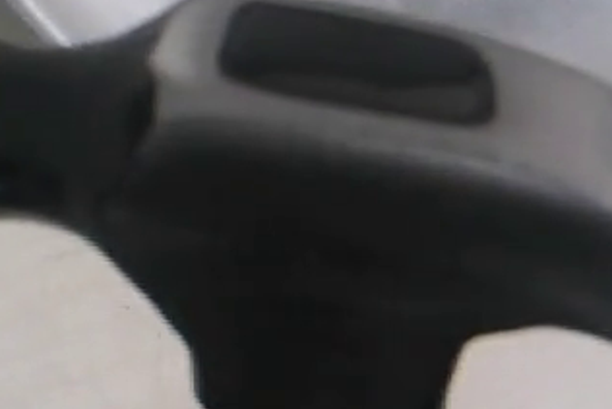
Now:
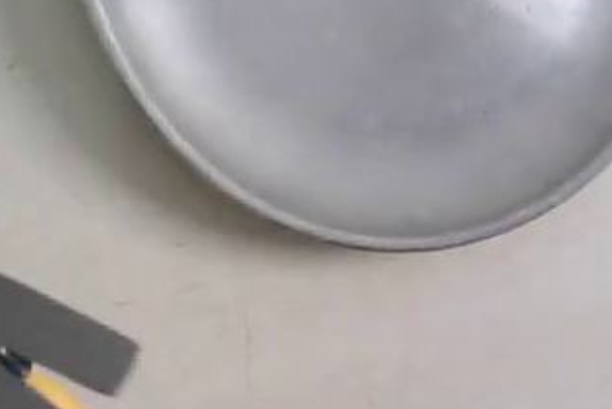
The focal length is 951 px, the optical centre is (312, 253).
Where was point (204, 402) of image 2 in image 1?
out of view
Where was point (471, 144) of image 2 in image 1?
[540, 37]
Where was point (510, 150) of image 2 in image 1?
[599, 50]
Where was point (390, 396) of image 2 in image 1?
hidden
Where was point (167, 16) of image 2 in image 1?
out of view
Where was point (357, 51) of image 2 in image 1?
out of view
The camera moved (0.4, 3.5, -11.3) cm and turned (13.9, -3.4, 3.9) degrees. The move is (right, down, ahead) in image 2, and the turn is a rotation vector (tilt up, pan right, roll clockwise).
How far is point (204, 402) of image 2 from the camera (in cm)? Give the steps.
Same point in image 1: out of view, so can't triangulate
Depth: about 29.8 cm
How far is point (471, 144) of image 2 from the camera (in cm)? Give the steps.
Same point in image 1: (540, 37)
Lens distortion: small
Without the rotation = (540, 37) rotated by (-13.9, 3.4, -3.9) degrees = (586, 253)
Parallax in x = 586 - 471 = 115 px
Pixels from centre = 586 - 312 = 274 px
Depth = (focal length * move right - pixels from centre * move ahead) / parallax = (951 * 0.4 - 274 * (-11.3)) / 115 = (380.4 - (-3096.2)) / 115 = 3476.6 / 115 = 30.2 cm
